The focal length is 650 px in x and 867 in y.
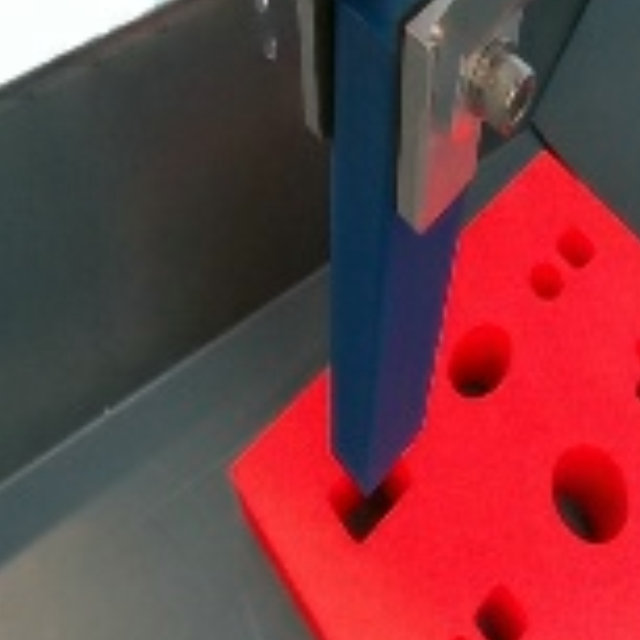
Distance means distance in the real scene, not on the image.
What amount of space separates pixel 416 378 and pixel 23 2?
0.862 feet

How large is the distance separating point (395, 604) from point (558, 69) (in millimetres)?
296

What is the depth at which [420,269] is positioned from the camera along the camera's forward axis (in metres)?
0.18

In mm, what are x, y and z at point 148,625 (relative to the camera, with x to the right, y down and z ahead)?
(-84, 113, 334)

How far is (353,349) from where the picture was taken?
19.8cm

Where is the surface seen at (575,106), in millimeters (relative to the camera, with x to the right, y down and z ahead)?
(172, -108, 425)

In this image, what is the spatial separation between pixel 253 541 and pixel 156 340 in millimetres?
100

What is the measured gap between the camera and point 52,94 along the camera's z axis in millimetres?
289

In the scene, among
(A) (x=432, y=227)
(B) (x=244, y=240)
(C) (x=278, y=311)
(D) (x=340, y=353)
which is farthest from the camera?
(C) (x=278, y=311)

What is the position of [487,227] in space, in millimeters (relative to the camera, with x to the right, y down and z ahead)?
(93, -39, 358)

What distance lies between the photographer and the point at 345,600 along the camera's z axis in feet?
0.94

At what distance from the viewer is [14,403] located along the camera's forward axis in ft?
1.14

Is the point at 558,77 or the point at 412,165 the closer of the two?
the point at 412,165

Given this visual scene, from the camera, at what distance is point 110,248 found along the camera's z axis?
1.100 ft

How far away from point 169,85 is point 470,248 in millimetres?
169

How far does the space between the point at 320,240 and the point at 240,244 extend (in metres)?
0.05

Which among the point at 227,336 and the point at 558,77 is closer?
the point at 227,336

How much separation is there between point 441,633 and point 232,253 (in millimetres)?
189

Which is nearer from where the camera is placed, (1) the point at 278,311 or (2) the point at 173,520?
(2) the point at 173,520

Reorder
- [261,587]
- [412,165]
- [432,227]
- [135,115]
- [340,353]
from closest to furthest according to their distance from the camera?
[412,165], [432,227], [340,353], [135,115], [261,587]

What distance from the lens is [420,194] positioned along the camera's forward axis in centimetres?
14.2

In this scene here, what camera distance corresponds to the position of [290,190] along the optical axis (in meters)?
0.37

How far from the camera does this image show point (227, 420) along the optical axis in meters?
0.37
